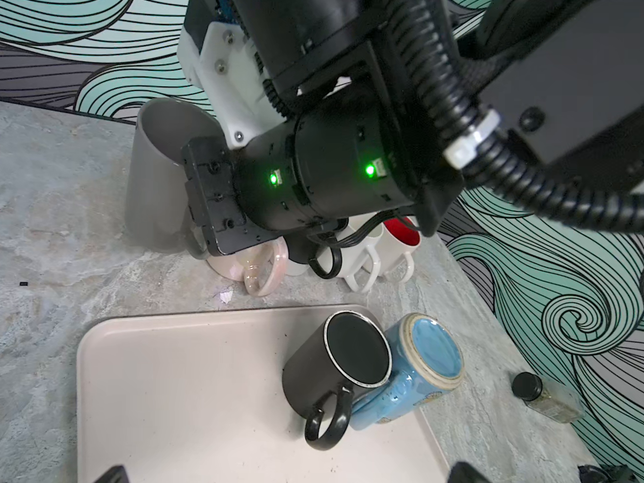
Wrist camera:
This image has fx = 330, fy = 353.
After a vertical cut through the gripper's center, which piece, right or left, should I keep to get rid of the blue mug? Answer in JSON.
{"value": "left"}
A vertical line starts at the photo's centre and slides sideways. To cross the blue mug before reaching a side edge, which way should it slide, right or left? Answer in JSON.
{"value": "right"}
